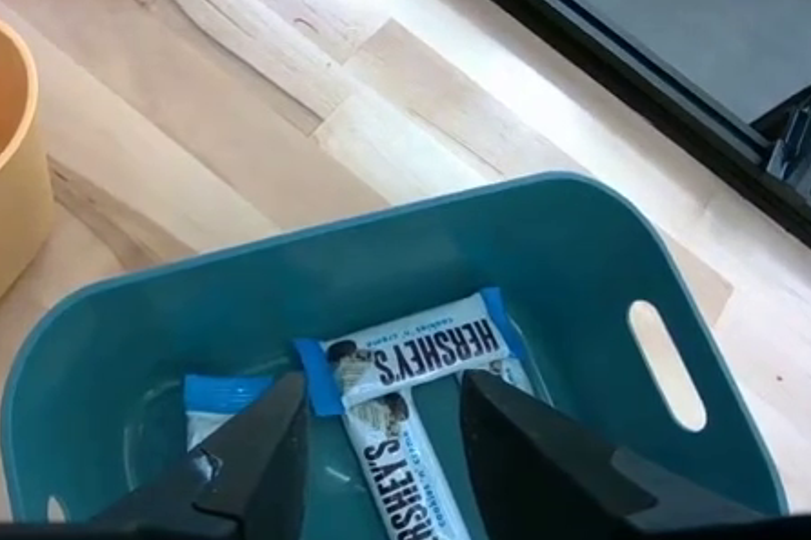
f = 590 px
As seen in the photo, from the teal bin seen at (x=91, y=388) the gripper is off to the right.
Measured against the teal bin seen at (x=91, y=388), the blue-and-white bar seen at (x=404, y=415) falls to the right in the image.
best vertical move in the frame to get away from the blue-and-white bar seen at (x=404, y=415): up
